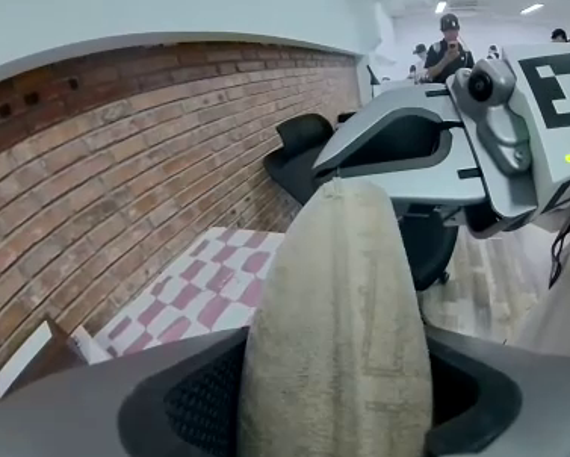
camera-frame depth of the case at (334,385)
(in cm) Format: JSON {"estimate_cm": 7}
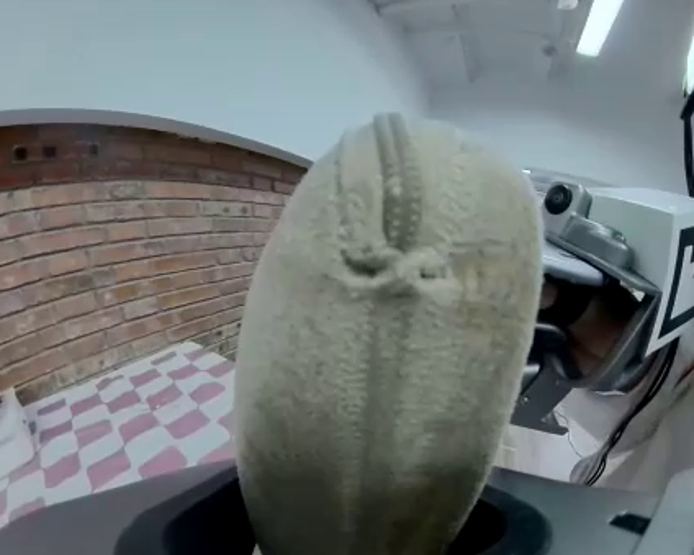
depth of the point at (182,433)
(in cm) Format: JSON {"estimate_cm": 36}
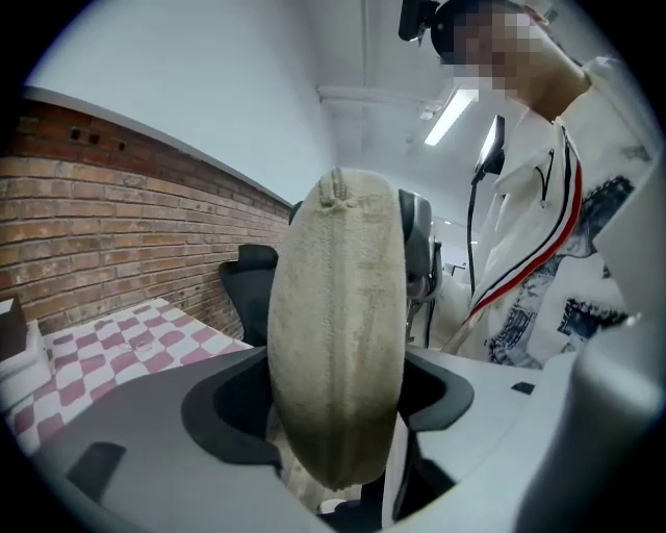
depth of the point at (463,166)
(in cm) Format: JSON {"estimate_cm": 212}
